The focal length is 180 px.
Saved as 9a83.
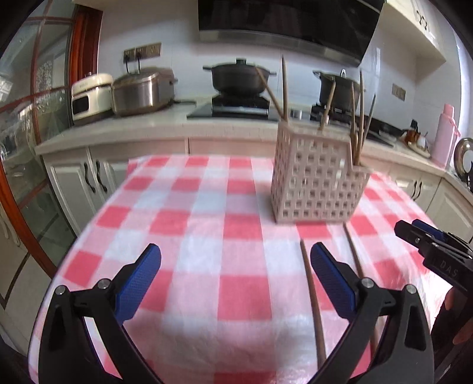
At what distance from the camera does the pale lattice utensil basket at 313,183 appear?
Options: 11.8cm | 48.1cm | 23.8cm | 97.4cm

23.8cm

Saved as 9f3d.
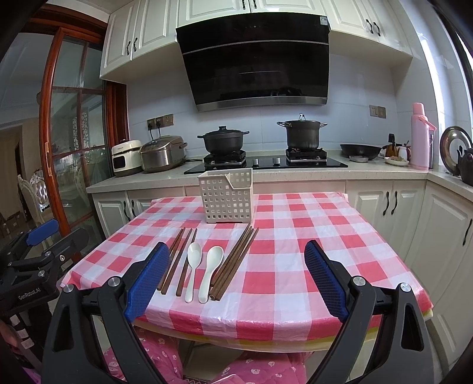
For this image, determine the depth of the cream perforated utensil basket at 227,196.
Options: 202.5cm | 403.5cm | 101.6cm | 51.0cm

51.0cm

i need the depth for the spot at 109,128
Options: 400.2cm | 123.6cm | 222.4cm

123.6cm

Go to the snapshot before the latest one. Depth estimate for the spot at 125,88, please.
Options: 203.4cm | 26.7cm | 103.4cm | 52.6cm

52.6cm

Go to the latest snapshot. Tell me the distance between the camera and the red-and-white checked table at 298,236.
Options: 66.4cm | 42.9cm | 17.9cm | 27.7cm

42.9cm

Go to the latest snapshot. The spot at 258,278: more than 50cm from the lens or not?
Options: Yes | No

No

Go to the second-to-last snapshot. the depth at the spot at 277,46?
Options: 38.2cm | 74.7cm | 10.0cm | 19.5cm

74.7cm

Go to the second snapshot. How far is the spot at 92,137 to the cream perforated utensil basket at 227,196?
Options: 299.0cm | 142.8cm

142.8cm

